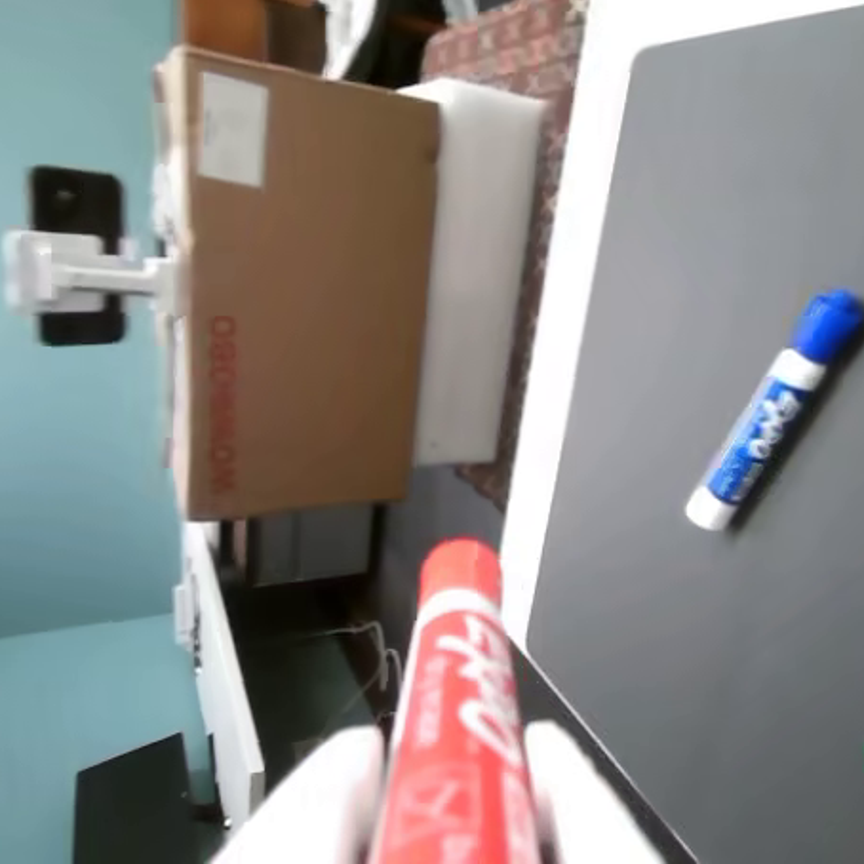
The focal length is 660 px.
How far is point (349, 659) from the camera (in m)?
3.221
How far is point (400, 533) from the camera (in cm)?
279.2
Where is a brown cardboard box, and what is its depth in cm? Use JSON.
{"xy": [294, 284], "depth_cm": 63.8}
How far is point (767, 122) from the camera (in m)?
0.301
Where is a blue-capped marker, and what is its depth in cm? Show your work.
Pixel: (775, 412)
Edges: (694, 524), (852, 293)
Size in pixels = √((852 - 694)² + (524 - 293)²) = 280 px
Real size ≈ 12.5 cm
Distance from the camera = focal length · real size / size in pixels = 660 · 12.5 / 280 = 29.5 cm
